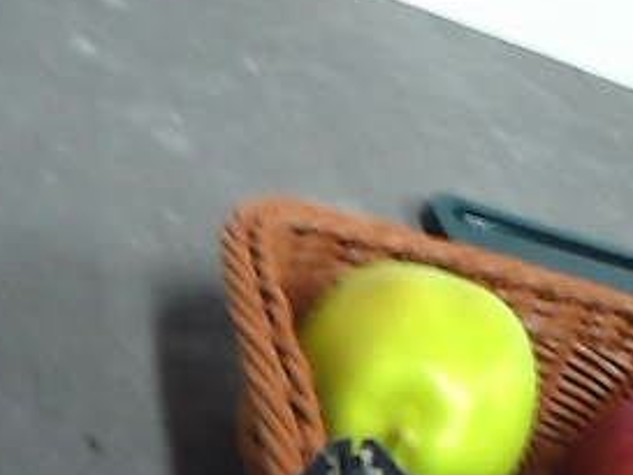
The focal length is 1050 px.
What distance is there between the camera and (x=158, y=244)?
0.40 m

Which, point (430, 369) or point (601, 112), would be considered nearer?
point (430, 369)

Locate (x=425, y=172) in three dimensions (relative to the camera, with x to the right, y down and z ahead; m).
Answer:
(0.059, -0.035, 0.564)

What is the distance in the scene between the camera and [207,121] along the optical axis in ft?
1.63

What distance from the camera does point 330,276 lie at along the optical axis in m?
0.34

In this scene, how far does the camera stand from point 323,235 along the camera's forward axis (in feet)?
1.08

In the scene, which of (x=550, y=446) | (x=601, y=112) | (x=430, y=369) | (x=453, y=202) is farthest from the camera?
(x=601, y=112)

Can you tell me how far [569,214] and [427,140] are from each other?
0.09 meters

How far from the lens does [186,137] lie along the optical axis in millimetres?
476

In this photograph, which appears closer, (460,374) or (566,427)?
(460,374)

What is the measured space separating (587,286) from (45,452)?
0.658 ft

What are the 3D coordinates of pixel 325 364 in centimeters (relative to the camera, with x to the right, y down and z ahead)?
(0.2, 3.4, 27.7)

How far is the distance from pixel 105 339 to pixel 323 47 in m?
0.35

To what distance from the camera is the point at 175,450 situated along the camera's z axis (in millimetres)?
312

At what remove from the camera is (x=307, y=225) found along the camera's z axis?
326mm

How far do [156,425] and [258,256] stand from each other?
6.4 cm

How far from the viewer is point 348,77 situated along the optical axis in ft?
2.07

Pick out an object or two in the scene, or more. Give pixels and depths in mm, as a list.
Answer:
- basket [267, 318]: 278 mm
- pear [425, 374]: 265 mm
